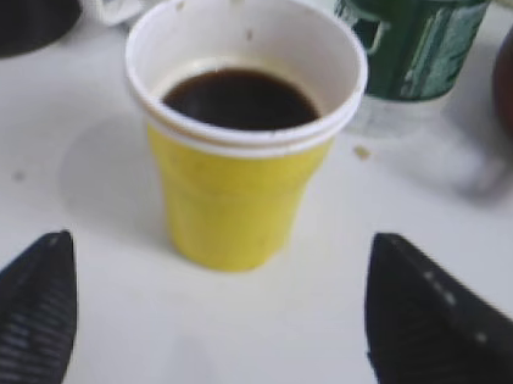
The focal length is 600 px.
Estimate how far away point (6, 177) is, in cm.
24.5
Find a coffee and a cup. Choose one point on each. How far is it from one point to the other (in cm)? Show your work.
Coffee: pixel (245, 99), depth ≈ 20.2 cm
Cup: pixel (234, 184), depth ≈ 17.0 cm
Gap in the image plane ≈ 2.6 cm
Depth gap = 20.2 - 17.0 = 3.2 cm
Straight-line distance = √(gap in the image plane² + depth gap²) = √(2.6² + 3.2²) = 4.1 cm
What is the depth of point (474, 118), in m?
0.28
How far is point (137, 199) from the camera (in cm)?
24.0
